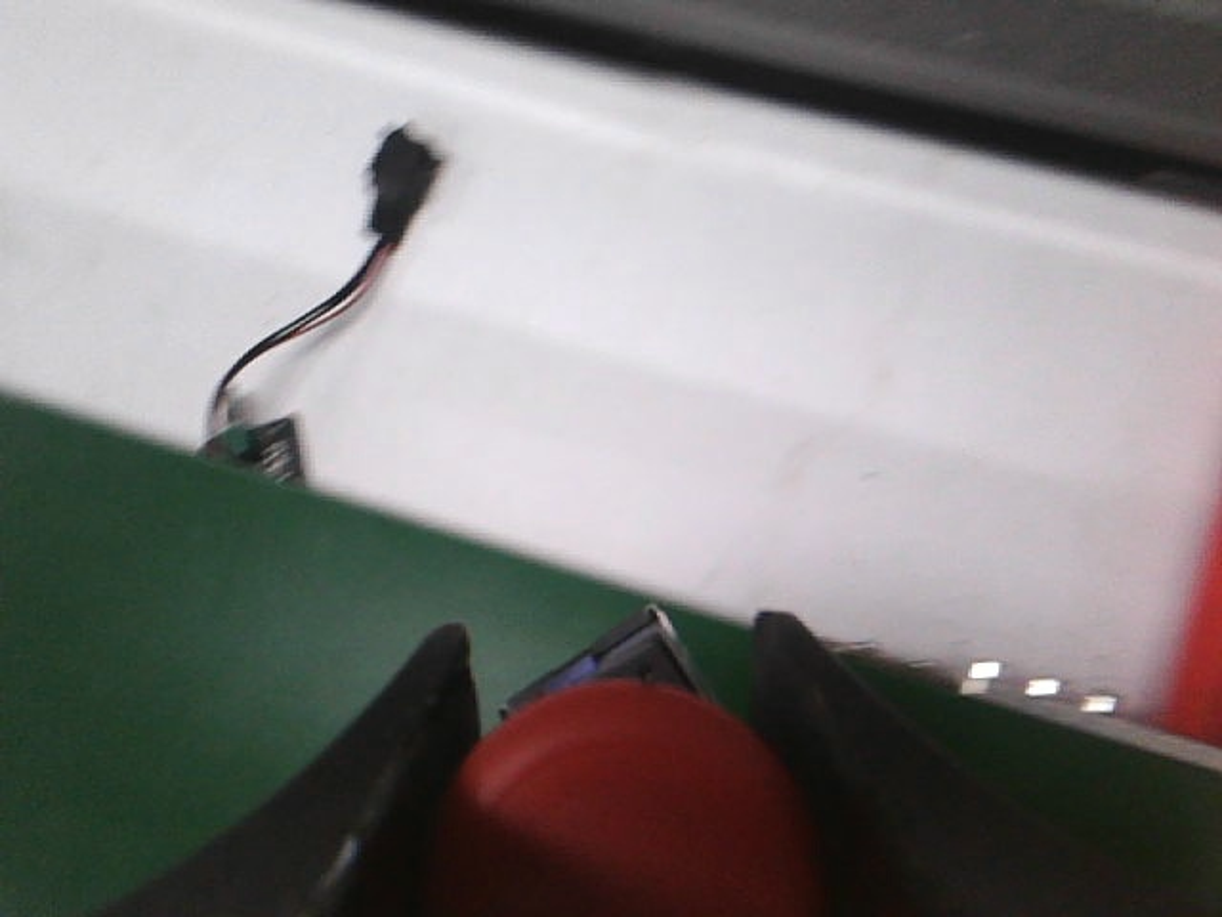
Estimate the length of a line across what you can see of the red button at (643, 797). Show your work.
Physical span: about 3.2 cm
Opposite edges: (451, 797), (797, 797)
Apparent span = 797 - 451 = 346 px
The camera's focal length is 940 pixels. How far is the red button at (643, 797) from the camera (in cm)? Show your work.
Depth = focal length * physical span / apparent span = 940 * 3.2 / 346 = 8.7 cm
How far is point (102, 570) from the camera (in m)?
0.27
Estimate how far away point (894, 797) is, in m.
0.07
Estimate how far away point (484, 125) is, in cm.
35.7
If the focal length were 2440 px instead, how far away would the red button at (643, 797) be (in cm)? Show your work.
Depth = focal length * physical span / apparent span = 2440 * 3.2 / 346 = 22.6 cm
